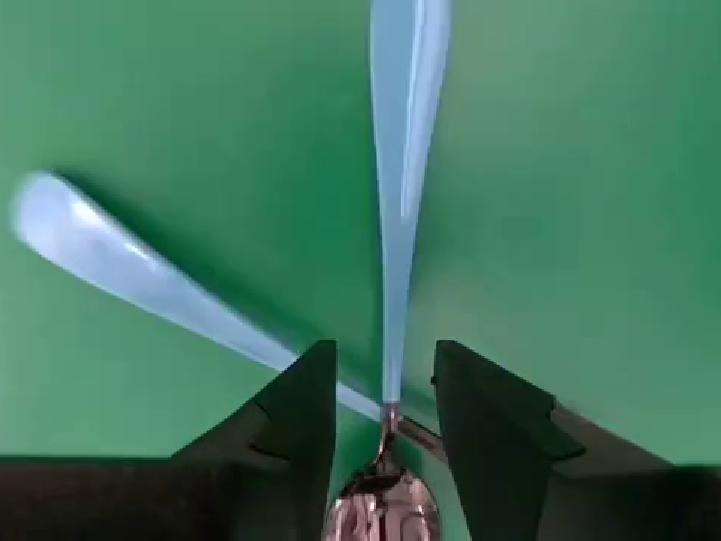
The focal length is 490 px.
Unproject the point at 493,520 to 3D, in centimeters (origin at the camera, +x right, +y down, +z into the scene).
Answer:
(2.1, 3.9, 7.6)

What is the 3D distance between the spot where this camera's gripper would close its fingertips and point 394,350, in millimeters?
20

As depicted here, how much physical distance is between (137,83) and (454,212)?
79 mm

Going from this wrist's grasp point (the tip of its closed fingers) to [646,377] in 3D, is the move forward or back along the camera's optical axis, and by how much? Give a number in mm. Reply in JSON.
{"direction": "forward", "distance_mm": 27}

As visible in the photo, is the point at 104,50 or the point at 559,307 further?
the point at 559,307

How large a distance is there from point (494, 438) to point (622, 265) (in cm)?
7.3

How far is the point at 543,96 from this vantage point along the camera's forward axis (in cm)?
11.1

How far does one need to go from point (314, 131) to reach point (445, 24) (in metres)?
0.04

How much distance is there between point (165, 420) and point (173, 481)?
0.11 meters

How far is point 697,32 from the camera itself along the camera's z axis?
0.11 m

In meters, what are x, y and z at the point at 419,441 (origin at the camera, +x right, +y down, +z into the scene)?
(0.016, 0.048, 0.136)

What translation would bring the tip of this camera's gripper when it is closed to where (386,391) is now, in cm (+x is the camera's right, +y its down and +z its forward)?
(0.1, 1.4, 2.3)

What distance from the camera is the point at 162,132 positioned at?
0.11 m

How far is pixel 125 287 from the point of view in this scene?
11.8 cm

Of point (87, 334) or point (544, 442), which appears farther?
point (87, 334)

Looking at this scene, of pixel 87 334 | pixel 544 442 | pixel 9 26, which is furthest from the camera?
pixel 87 334

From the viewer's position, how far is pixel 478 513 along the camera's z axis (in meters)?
0.08

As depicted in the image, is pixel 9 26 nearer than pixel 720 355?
Yes

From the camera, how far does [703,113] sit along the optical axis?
4.48 inches

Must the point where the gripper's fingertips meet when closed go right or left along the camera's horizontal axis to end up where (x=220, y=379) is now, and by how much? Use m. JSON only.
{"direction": "left", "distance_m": 0.045}

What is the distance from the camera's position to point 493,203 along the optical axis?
0.12m

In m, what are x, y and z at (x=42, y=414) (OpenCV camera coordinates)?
(-0.090, 0.041, 0.133)

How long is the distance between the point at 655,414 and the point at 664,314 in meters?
0.03

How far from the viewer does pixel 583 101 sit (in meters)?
0.11

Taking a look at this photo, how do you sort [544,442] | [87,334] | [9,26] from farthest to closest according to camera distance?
[87,334] > [9,26] > [544,442]

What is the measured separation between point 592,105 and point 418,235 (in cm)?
4.9

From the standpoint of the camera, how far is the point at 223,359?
12.9 centimetres
